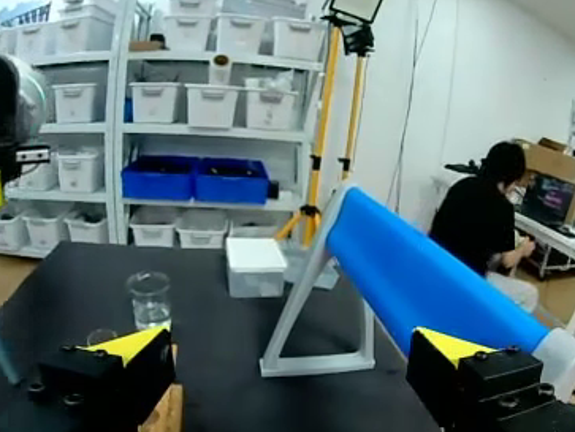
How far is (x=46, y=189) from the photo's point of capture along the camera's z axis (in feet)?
5.643

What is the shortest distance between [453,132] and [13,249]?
358.8 centimetres

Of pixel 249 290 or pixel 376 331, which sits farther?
pixel 249 290

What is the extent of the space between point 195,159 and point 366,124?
4.258 ft

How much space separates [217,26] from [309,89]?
30.01 inches

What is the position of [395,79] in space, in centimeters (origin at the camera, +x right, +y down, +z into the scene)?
(83.7, -106.3, 236.4)

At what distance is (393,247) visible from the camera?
24.1cm

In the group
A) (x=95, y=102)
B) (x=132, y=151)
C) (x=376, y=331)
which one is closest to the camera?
(x=376, y=331)

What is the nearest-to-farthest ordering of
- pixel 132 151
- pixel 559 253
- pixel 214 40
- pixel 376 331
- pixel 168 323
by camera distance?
1. pixel 168 323
2. pixel 376 331
3. pixel 214 40
4. pixel 132 151
5. pixel 559 253

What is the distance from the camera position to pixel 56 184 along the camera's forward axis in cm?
179.9

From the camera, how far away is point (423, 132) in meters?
2.549

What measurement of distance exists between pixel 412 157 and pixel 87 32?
8.311 ft

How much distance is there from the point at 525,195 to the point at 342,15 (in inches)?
60.91

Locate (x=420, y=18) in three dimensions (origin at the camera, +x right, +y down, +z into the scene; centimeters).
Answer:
(107.3, -160.8, 221.5)

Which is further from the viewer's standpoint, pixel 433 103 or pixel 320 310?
pixel 433 103

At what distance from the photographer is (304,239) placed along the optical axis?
1.999 metres

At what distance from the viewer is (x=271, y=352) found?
0.415m

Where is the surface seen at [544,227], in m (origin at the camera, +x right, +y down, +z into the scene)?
(1.337, 0.060, 1.369)

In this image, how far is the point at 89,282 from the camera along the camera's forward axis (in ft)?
1.855

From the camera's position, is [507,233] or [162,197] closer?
[507,233]

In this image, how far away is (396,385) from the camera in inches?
16.09

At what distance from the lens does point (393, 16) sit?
218.6cm

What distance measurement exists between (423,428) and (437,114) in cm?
268.8
